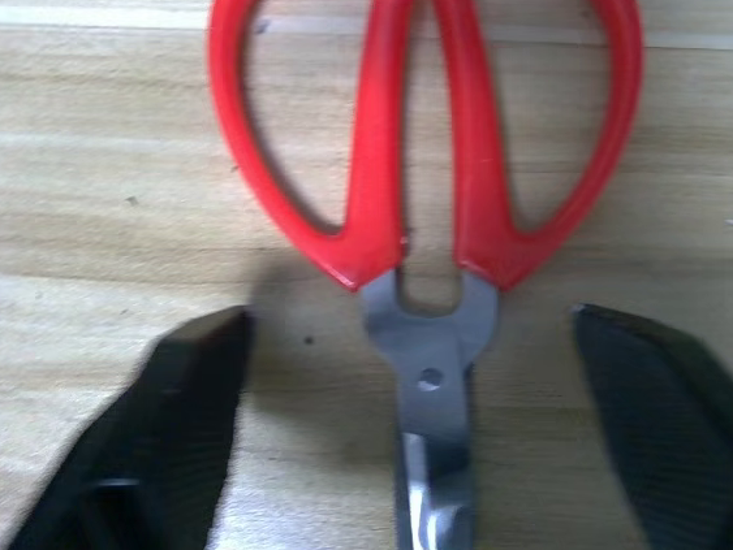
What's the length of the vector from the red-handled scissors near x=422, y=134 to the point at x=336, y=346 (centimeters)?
4.8 cm
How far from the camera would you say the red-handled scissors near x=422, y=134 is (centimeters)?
Depth: 10.9 cm.
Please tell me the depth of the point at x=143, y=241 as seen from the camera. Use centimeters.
The point at x=143, y=241 sits about 10.9 cm away.
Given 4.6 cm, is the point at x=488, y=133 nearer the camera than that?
nope
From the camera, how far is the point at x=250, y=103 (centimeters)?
Its depth is about 11.2 cm.
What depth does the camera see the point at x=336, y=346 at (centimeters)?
10.2 cm.
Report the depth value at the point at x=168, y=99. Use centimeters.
Approximately 11.5 cm.
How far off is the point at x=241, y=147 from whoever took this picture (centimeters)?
Looks like 10.5 cm.
